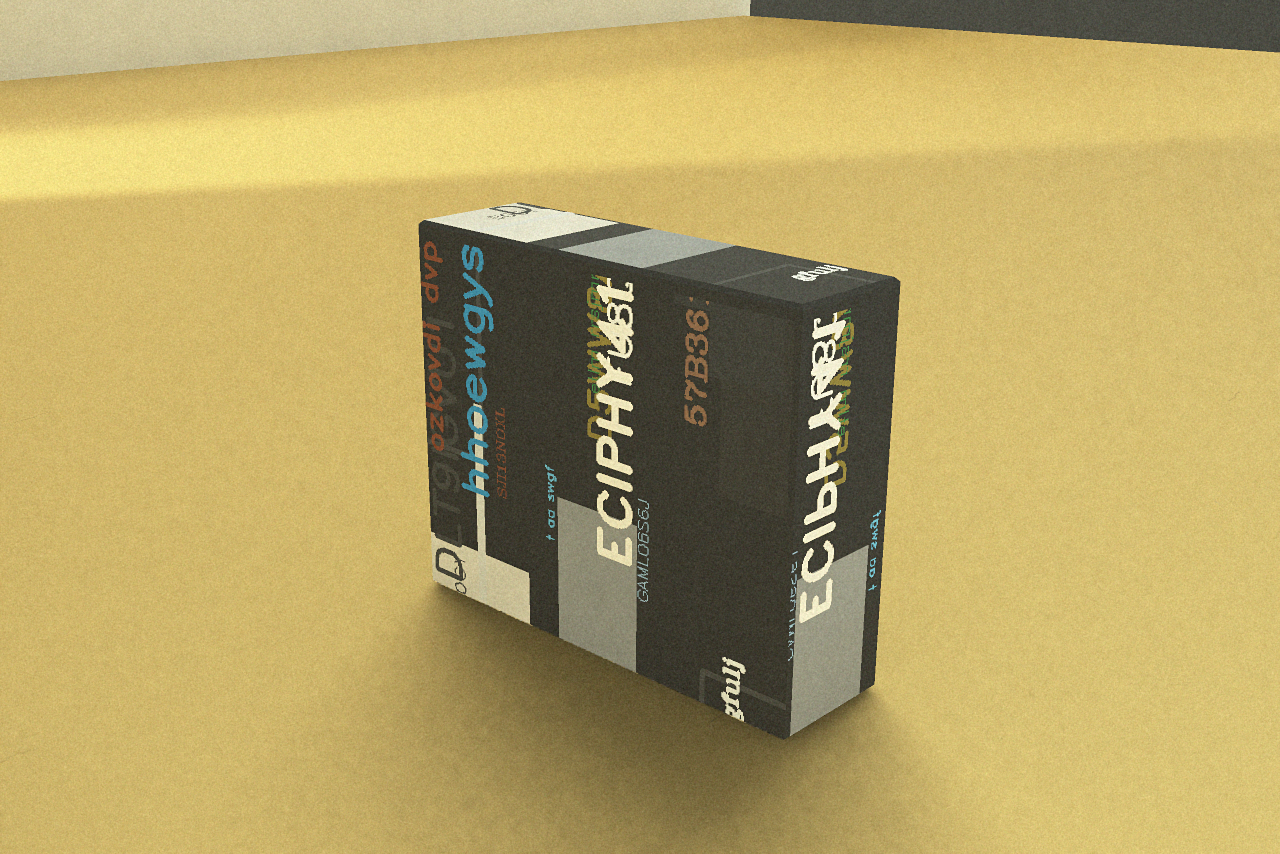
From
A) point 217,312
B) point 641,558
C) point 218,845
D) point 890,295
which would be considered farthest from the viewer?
point 217,312

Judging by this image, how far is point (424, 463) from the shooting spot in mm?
382

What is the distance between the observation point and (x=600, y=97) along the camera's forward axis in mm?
1061

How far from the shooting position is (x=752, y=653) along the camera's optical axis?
257 millimetres

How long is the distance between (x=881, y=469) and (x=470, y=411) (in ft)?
0.267

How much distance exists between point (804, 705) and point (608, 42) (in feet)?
4.124

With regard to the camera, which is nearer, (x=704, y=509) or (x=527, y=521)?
(x=704, y=509)

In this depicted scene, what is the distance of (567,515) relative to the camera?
0.281m

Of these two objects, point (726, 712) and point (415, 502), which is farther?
point (415, 502)

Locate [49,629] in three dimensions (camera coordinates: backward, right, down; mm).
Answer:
(-295, -113, 39)

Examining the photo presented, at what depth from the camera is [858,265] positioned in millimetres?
588

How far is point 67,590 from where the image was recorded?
12.25 inches

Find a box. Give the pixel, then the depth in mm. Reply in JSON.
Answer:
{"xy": [663, 451], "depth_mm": 260}

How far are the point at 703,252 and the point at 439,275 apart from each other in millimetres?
55

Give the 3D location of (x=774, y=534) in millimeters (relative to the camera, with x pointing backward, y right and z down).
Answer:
(-247, 22, 17)

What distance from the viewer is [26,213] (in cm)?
67.0

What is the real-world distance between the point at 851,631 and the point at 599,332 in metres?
0.067

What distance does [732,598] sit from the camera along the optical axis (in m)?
0.257
